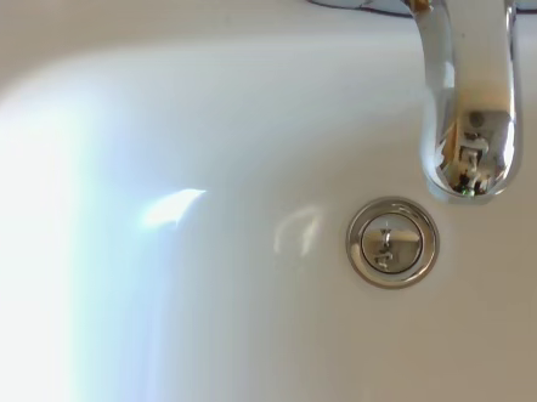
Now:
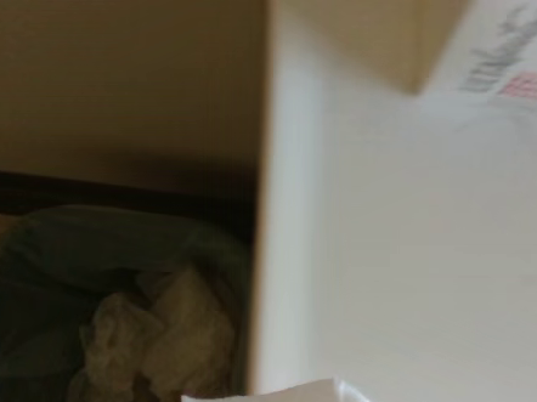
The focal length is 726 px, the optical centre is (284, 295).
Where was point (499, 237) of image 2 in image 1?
out of view
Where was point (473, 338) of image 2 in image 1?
out of view
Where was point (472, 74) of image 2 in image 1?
out of view
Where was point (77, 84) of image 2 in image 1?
out of view
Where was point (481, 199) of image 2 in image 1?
out of view
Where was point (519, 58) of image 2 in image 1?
out of view
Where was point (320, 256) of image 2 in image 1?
out of view
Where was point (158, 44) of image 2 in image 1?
out of view
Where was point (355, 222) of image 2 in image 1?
out of view
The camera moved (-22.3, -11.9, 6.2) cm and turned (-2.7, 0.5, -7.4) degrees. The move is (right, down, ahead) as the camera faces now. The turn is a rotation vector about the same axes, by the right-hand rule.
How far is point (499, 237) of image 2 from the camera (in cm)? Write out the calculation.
In image 1: out of view, so can't triangulate
Estimated depth ≈ 22.9 cm
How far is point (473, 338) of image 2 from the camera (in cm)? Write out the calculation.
In image 1: out of view, so can't triangulate
Estimated depth ≈ 23.0 cm
